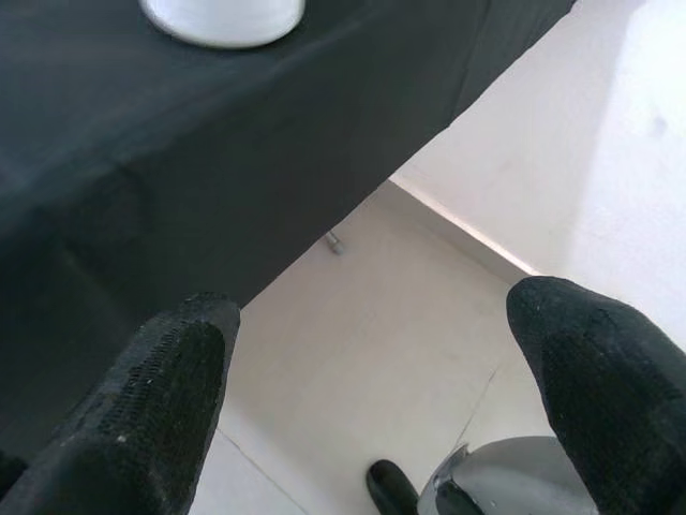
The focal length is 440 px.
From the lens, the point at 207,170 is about 18.7 cm away.
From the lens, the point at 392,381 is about 91.9 cm away.
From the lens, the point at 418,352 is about 96.1 cm away.
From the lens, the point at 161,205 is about 17.7 cm away.
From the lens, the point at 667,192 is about 67.9 cm away.
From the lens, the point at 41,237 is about 14.3 cm away.
